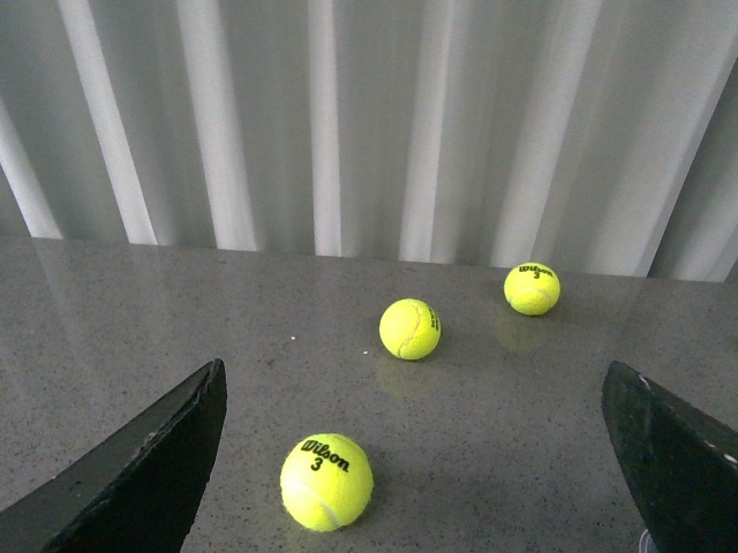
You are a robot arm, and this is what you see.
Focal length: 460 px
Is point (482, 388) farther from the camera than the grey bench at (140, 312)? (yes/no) no
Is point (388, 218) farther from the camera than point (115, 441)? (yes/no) yes
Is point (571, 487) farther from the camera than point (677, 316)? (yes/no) no
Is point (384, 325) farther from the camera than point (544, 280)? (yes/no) no
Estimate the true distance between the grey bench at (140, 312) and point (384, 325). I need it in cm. 30.3cm or so.
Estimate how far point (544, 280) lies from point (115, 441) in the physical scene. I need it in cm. Close to 56.2cm.
